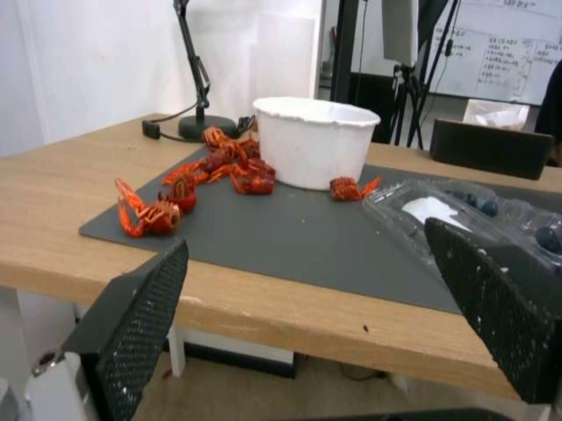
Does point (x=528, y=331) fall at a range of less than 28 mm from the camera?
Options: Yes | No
No
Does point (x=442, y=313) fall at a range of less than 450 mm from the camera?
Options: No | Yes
Yes
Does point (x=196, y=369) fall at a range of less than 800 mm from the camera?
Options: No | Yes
No
